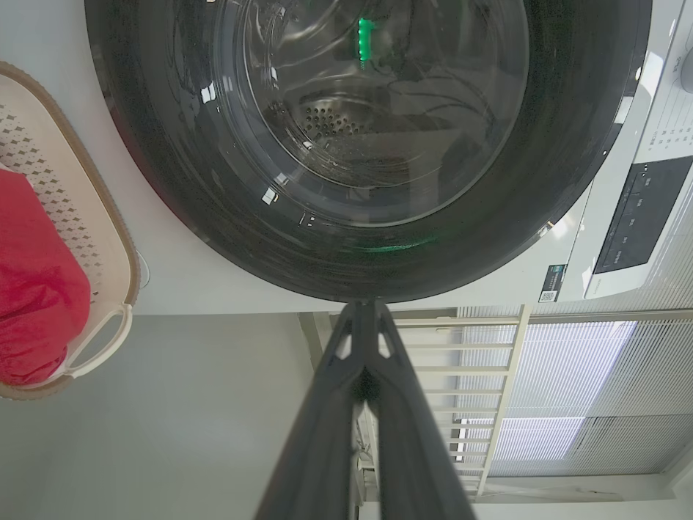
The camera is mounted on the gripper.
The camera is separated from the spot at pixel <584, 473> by two hundred eighty-five centimetres.
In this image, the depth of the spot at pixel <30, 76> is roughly thirty-seven centimetres.
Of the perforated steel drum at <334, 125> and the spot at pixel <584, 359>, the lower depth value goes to the perforated steel drum at <334, 125>.
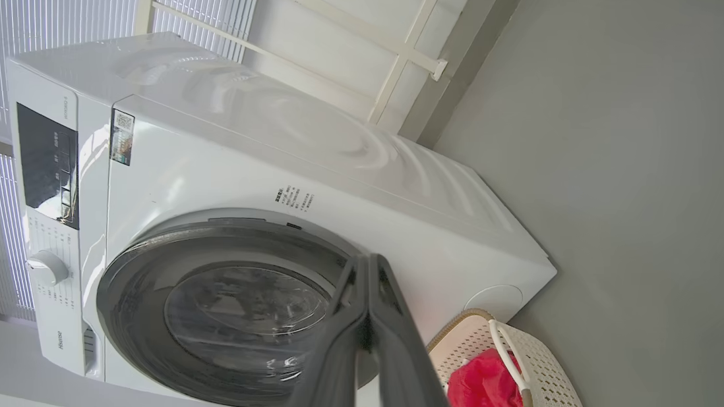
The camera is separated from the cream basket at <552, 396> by forty-two centimetres.
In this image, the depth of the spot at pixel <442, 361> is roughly fifty-eight centimetres.
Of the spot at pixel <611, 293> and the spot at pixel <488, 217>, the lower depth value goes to the spot at pixel <611, 293>.
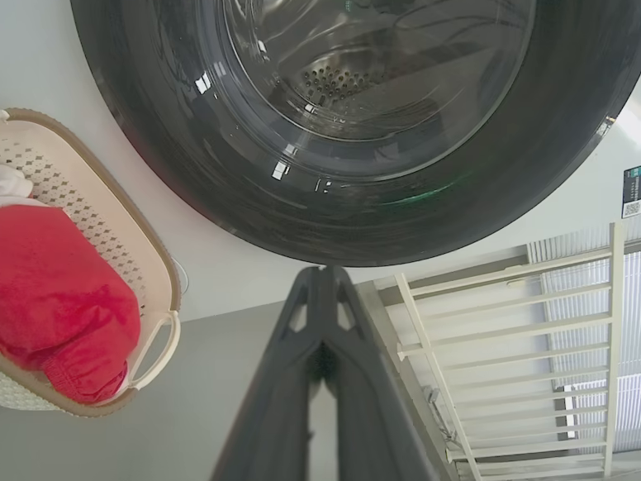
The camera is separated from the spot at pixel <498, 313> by one hundred ninety-nine centimetres.
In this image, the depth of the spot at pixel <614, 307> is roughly one hundred eighty-three centimetres.
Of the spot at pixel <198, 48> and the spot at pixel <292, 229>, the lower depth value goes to the spot at pixel <198, 48>.
